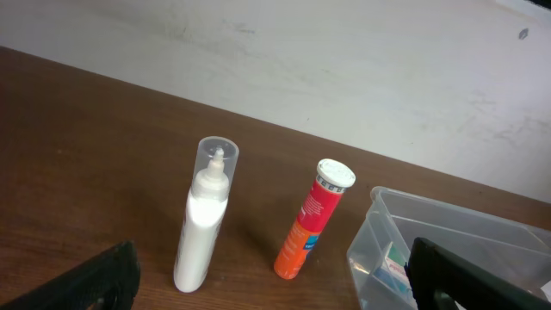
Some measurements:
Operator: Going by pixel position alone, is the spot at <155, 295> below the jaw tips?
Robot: Yes.
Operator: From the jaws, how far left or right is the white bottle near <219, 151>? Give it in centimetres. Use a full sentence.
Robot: The left/right displacement of the white bottle near <219, 151> relative to the tool tip is 4.0 centimetres to the left.
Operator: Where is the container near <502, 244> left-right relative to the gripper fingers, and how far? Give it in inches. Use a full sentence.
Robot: The lateral move that lines the hand up with the container near <502, 244> is 11.6 inches to the right.
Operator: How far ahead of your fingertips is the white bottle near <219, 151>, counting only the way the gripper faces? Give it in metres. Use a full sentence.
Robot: The approach depth from the fingertips to the white bottle near <219, 151> is about 0.110 metres.
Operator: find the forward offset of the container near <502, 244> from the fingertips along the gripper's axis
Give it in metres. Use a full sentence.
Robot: Along where the gripper points, the separation between its tips and the container near <502, 244> is 0.202 metres.
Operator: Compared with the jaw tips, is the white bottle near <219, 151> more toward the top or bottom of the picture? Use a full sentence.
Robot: The white bottle near <219, 151> is nearer the top of the picture than the jaw tips.
